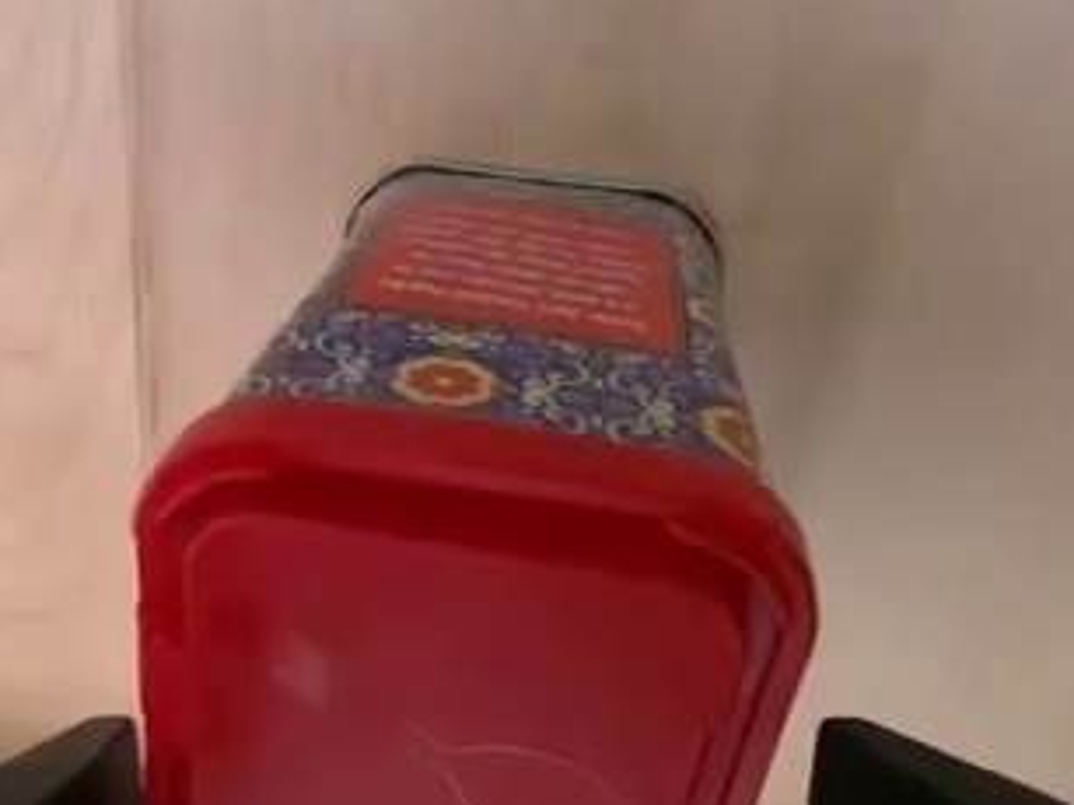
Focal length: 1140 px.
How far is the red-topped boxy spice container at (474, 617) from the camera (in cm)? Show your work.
Real size ≈ 4.5 cm
Opposite edges: (142, 587), (799, 669)
Apparent size = √((799 - 142)² + (669 - 587)²) = 662 px
Distance = focal length × real size / apparent size = 1140 × 4.5 / 662 = 7.7 cm
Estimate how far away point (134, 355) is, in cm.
15.9
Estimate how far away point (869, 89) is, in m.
0.127
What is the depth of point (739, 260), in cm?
13.9
